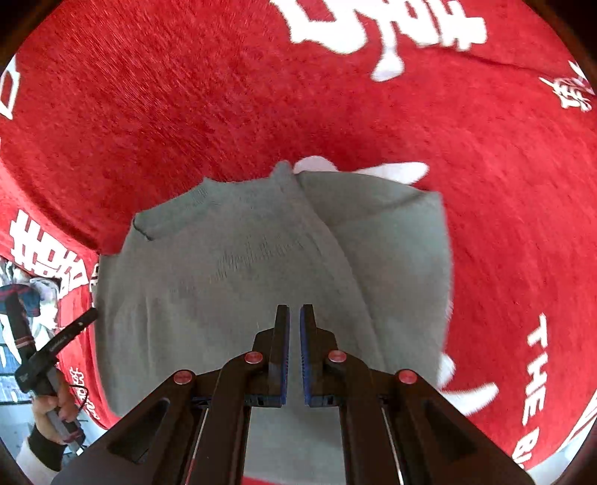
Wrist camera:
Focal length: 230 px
point [330, 157] depth value: 19.4 centimeters
point [476, 188] depth (from camera): 14.8 centimeters
est. distance the garment at [243, 261] to point [143, 273]: 14.7 centimeters
the garment at [243, 261] distance from viewpoint: 18.0 centimeters
point [143, 273] distance from viewpoint: 22.8 centimeters
direct distance point [330, 157]–point [476, 188]: 14.0 centimeters
distance point [462, 328] to point [446, 296]: 3.5 centimeters
